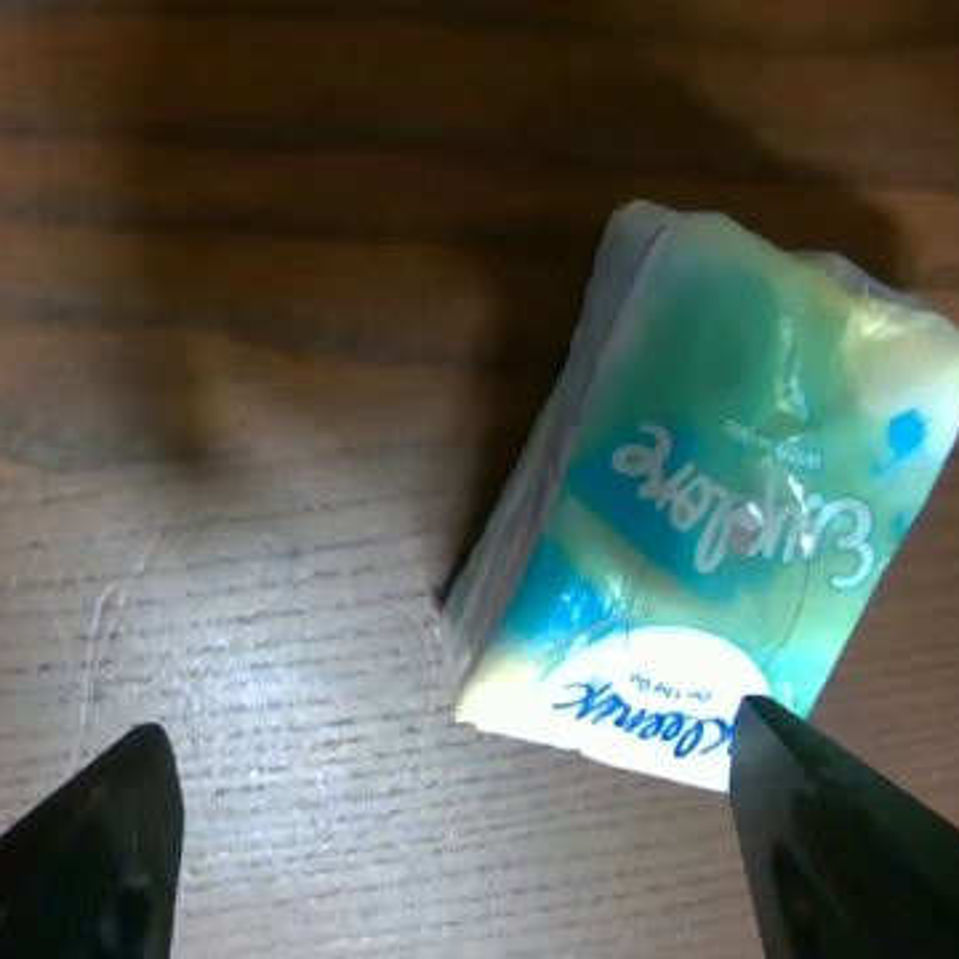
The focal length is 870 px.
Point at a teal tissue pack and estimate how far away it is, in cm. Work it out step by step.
Position in the image: (771, 387)
Opposite edges: (602, 760), (819, 256)
Size in the image = √((819 - 602)² + (760 - 256)²) = 549 px
Real size ≈ 7.4 cm
Distance from the camera = focal length · real size / size in the image = 870 · 7.4 / 549 = 11.7 cm
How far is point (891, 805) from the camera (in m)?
0.071
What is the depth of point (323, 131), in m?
0.122
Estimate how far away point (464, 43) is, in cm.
12.1
